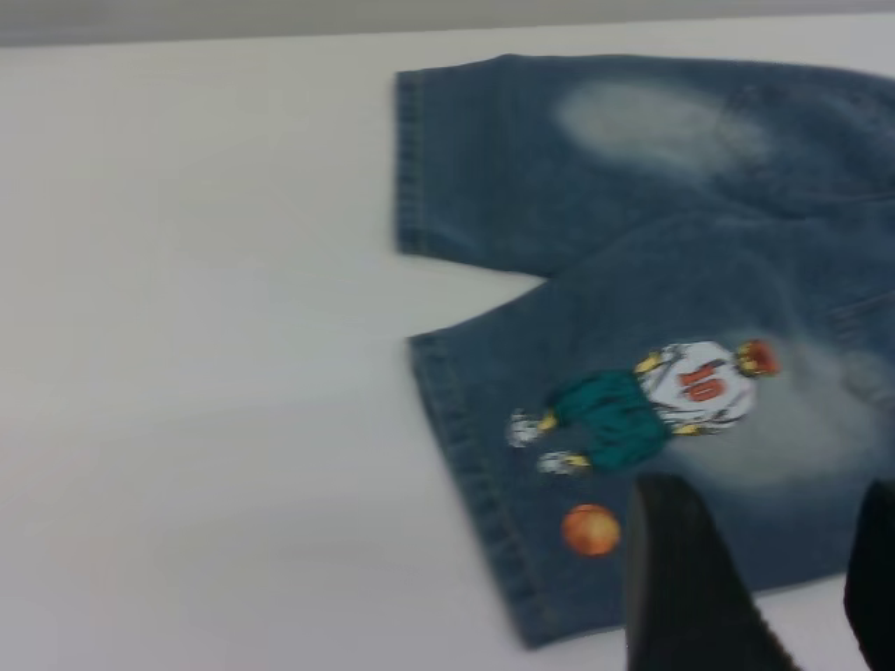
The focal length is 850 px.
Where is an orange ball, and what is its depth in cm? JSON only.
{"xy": [592, 530], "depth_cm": 45.7}
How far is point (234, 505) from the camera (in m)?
0.455
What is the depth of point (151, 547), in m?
0.439
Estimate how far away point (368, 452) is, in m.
0.480
